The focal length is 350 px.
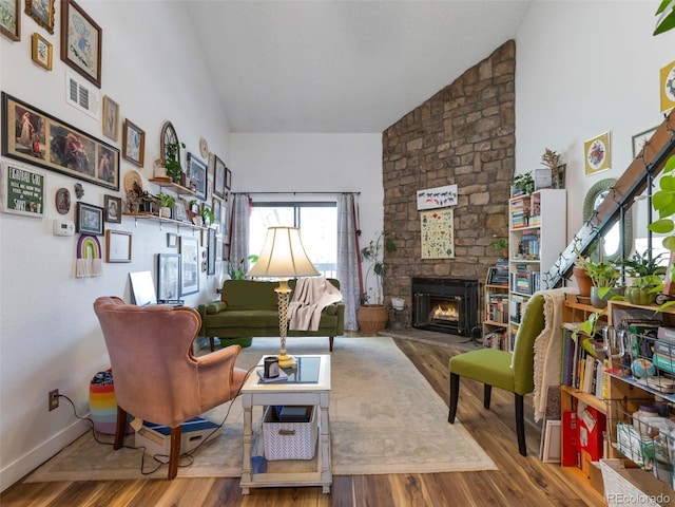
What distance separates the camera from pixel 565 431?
1.95 metres

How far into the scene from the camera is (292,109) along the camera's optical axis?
5535 mm

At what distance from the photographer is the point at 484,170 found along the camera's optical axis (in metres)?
4.66

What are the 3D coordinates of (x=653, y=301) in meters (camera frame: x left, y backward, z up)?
(-1.28, -1.43, -0.19)

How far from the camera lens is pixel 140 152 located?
10.1ft

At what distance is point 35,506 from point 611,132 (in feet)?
14.9

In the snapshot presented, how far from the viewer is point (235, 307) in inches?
189

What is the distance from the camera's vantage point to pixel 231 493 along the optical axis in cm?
174

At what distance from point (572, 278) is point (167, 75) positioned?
4.41 metres

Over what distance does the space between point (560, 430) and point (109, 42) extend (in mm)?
3980

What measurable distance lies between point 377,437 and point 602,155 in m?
3.02

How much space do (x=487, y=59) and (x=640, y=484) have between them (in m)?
4.78

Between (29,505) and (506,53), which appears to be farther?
(506,53)

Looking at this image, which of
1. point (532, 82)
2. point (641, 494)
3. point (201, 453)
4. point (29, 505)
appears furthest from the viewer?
point (532, 82)

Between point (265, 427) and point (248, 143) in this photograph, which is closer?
point (265, 427)

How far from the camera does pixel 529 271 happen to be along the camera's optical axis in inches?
146

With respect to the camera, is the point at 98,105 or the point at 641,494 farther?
the point at 98,105

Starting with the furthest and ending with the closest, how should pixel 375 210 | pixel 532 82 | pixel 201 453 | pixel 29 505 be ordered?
1. pixel 375 210
2. pixel 532 82
3. pixel 201 453
4. pixel 29 505

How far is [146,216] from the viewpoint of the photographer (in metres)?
2.92

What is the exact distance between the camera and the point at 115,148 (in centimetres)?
271

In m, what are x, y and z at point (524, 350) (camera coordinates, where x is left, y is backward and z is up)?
(-1.08, -2.04, -0.56)

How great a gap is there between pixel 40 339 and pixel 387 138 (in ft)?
17.1

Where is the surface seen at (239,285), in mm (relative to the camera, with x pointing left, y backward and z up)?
(1359, -4910, -448)
